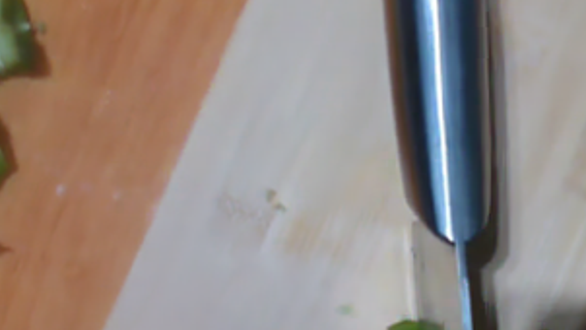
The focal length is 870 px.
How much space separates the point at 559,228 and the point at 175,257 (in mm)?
118

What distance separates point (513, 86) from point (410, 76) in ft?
0.248

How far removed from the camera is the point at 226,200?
0.908 feet

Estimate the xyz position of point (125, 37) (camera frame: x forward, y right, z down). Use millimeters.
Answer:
(303, -58, -44)

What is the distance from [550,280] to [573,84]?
0.059 metres

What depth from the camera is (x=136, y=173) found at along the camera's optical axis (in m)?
0.297

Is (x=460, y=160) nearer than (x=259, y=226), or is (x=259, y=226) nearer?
(x=460, y=160)

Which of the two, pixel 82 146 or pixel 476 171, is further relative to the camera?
pixel 82 146

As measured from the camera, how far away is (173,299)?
0.274m

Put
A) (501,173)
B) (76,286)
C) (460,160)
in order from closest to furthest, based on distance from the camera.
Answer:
(460,160) → (501,173) → (76,286)

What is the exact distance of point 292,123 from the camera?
277mm

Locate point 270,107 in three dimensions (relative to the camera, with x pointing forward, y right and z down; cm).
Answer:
(27.8, -0.7, -1.8)

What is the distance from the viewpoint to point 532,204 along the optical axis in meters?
0.262

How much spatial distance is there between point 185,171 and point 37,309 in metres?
0.071

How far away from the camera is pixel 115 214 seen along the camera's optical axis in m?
0.296

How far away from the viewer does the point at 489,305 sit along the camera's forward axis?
0.260m

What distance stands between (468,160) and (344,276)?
7.9 cm

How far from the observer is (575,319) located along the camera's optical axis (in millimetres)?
256

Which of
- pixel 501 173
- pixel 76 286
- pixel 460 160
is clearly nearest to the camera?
pixel 460 160

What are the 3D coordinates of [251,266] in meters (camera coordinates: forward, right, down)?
(0.272, -0.013, 0.032)

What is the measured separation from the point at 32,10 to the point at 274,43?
0.091m

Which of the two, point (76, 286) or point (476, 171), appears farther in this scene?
point (76, 286)

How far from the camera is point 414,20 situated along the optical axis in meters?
0.201
